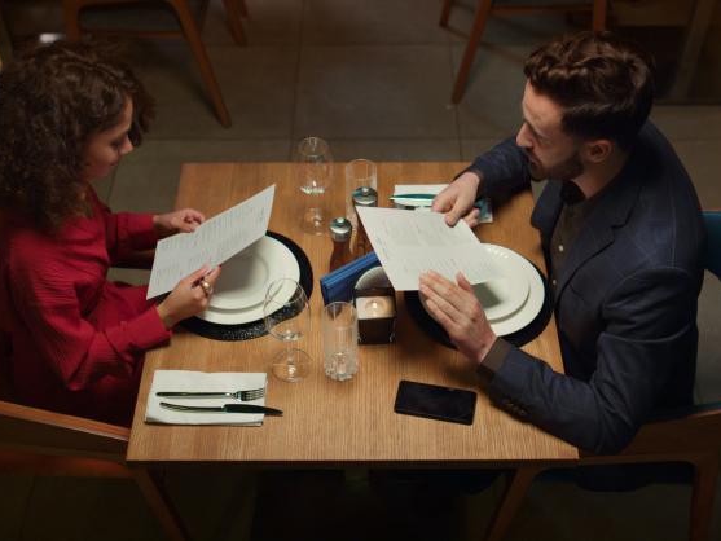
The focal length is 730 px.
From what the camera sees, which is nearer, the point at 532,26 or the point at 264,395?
the point at 264,395

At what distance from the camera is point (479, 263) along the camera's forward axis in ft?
4.83

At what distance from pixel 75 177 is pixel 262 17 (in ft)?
8.13

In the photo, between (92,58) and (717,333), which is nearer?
(92,58)

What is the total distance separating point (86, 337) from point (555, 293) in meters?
0.99

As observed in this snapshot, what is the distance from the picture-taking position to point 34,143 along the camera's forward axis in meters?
1.45

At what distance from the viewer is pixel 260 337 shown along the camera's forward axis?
149 cm

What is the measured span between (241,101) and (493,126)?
1140mm

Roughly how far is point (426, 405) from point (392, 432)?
0.28 feet

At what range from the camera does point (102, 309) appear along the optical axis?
1.66 meters

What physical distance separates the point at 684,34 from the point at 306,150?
233 centimetres

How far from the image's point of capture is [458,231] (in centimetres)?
158

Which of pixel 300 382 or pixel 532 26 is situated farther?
pixel 532 26

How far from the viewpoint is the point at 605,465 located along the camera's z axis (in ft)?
5.38

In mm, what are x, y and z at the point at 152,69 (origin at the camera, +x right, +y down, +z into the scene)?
(-992, -959, 3504)

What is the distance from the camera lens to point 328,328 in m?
1.44

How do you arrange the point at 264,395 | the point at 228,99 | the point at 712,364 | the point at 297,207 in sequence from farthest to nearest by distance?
the point at 228,99 > the point at 712,364 > the point at 297,207 > the point at 264,395

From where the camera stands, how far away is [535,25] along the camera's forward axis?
3.67 metres

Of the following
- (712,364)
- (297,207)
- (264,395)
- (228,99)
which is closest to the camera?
(264,395)

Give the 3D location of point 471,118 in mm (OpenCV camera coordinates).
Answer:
(493, -672, 3229)

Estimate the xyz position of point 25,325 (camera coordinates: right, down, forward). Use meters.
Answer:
(-0.71, 0.12, 1.57)

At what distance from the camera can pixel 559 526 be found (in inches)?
80.3

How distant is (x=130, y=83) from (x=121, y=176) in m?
1.47
